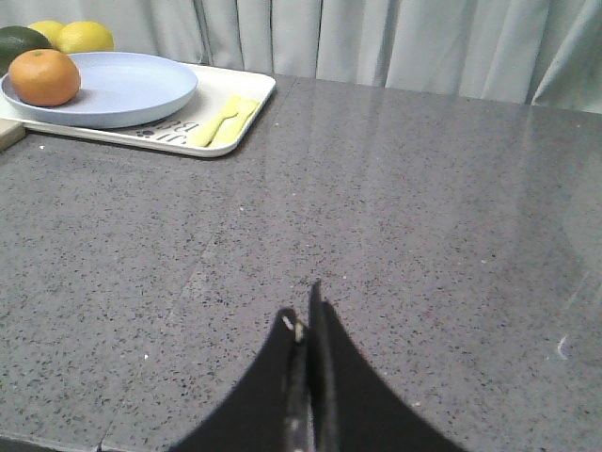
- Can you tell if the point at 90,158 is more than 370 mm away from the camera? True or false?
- true
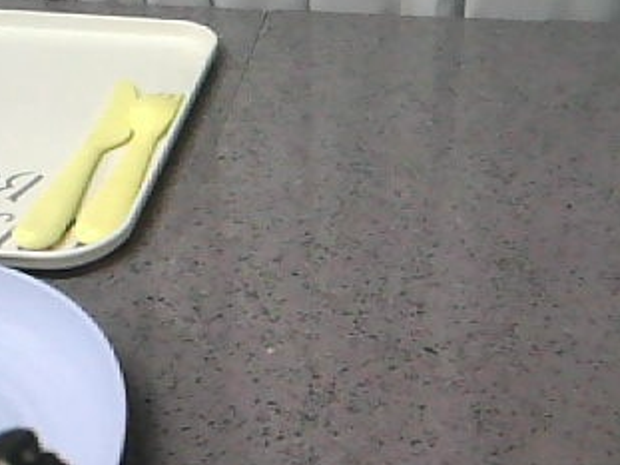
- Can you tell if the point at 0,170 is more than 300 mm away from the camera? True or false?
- true
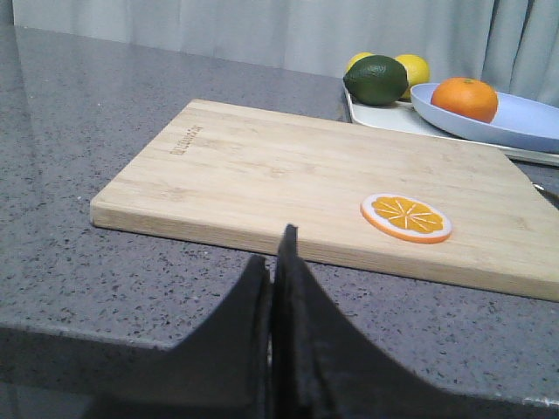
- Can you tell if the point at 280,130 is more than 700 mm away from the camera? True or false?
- false
